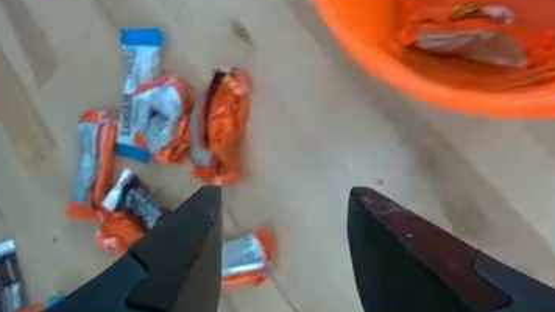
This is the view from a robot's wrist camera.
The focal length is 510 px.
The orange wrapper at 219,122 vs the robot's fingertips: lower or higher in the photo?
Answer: higher
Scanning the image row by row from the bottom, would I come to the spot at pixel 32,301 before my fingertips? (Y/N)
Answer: Y
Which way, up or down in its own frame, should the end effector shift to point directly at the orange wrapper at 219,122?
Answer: down
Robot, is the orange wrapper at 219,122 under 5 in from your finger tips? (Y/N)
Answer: N
